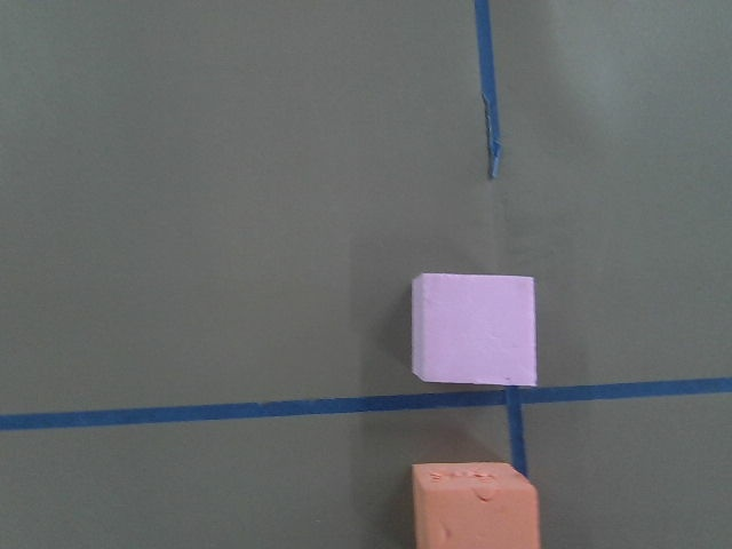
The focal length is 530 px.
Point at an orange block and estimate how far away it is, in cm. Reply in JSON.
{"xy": [471, 506], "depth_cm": 27.4}
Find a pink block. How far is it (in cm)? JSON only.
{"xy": [474, 320], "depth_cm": 27.1}
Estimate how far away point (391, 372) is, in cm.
32.7
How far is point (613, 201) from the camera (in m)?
0.338
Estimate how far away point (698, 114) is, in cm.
34.3
